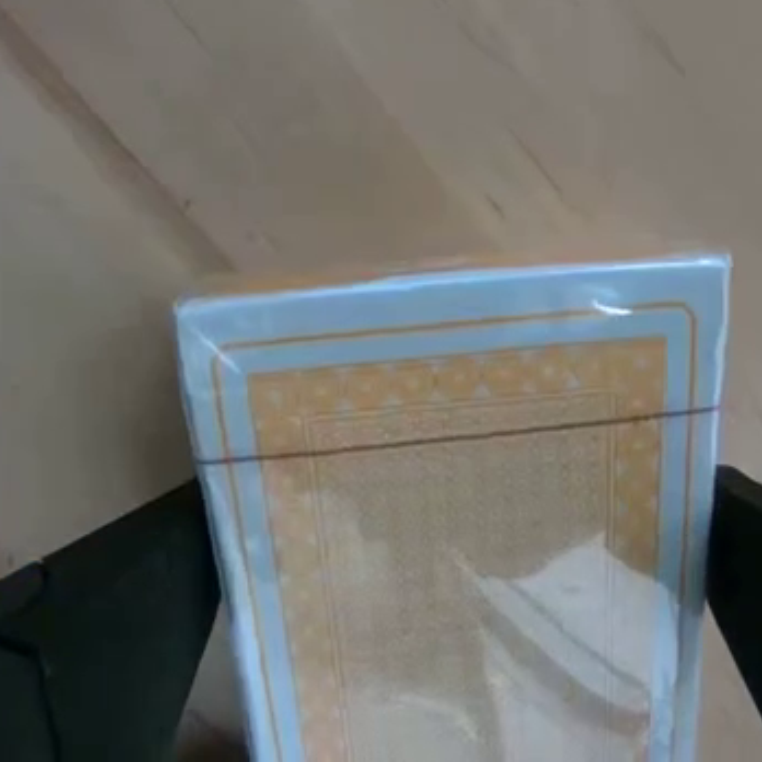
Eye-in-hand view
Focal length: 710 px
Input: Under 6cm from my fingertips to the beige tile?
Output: Yes.
